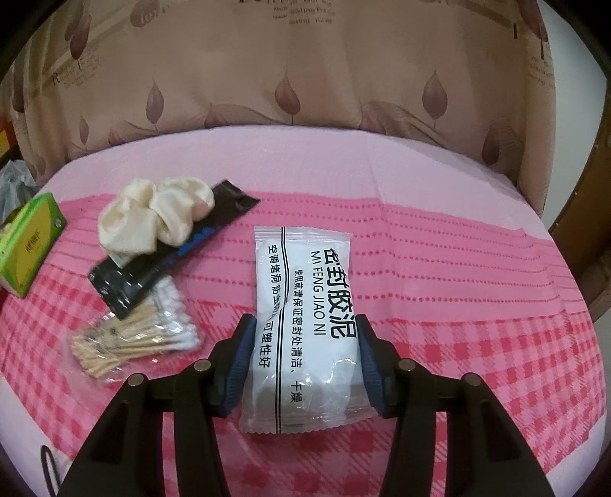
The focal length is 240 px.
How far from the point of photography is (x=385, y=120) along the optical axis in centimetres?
34.8

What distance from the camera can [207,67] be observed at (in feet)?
0.946

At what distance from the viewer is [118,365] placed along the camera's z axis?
0.346ft

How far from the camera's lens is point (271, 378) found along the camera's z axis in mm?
94

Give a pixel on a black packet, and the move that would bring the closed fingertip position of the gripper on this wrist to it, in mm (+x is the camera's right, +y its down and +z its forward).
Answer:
(168, 252), offset (-98, -40, 17)

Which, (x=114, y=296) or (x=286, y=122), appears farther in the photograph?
(x=286, y=122)

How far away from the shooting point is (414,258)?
18.3cm

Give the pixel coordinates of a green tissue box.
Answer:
(26, 245)

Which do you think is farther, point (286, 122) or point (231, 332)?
point (286, 122)

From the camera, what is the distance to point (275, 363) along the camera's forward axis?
98 millimetres

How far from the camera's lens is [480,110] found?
28.5 cm

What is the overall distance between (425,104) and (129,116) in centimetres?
61.3

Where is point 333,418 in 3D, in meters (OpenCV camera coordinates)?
(0.013, 0.072, 0.088)

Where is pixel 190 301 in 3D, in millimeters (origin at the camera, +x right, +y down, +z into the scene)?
(-80, 30, 149)

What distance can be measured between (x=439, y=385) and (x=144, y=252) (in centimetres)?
17.5

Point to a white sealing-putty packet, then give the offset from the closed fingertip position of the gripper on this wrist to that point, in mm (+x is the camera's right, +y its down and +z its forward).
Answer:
[305,328], offset (-1, -2, -18)

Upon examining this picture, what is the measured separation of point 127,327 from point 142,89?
1.609 ft

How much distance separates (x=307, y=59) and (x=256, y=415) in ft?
1.392

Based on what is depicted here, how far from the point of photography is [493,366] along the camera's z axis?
118mm

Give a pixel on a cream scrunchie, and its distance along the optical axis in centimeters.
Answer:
(152,213), 13.4 centimeters

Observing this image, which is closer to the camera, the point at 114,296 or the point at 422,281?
the point at 114,296
